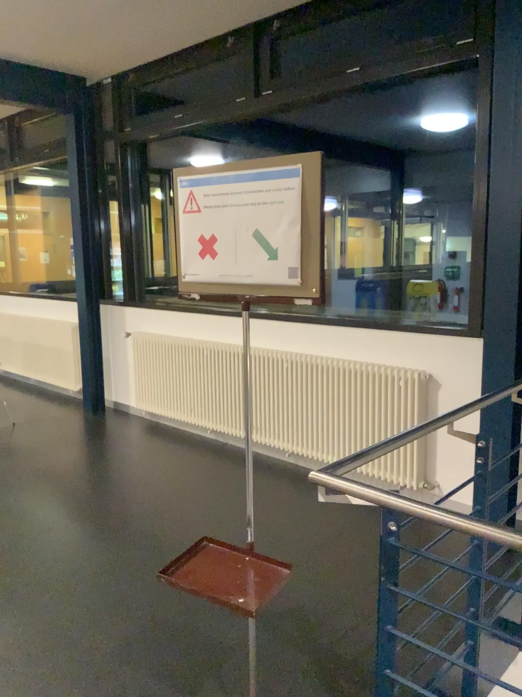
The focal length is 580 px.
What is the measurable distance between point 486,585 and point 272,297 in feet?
5.03

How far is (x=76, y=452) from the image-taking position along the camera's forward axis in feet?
14.9

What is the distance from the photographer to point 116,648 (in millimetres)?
2322

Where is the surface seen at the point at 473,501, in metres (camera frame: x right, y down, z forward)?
(0.77, 0.58, 2.10)

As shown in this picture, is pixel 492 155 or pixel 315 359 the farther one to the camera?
pixel 315 359

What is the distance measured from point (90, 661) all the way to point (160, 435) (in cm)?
274

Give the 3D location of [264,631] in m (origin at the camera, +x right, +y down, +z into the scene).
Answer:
(0.02, 1.20, 2.41)

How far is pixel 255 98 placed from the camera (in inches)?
171

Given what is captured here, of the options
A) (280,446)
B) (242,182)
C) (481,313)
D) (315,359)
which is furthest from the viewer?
(280,446)

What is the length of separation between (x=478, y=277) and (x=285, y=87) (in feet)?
6.39

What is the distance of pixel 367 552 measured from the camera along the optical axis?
3.02 meters

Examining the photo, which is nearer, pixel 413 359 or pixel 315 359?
pixel 413 359

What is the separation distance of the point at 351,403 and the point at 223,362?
123 cm

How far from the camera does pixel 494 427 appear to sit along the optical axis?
1.99 meters

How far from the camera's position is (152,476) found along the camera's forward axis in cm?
408

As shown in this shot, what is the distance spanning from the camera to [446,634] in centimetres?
213

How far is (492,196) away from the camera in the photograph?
3033 millimetres

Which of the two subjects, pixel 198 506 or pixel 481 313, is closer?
pixel 481 313

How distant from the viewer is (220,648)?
230 cm

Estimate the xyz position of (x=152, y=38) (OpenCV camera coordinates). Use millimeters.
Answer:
(-814, -2288, 4395)

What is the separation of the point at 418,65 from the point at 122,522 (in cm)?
320

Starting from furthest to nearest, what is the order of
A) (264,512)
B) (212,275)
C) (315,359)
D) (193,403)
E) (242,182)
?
1. (193,403)
2. (315,359)
3. (264,512)
4. (212,275)
5. (242,182)

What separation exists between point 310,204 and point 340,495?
2.47ft
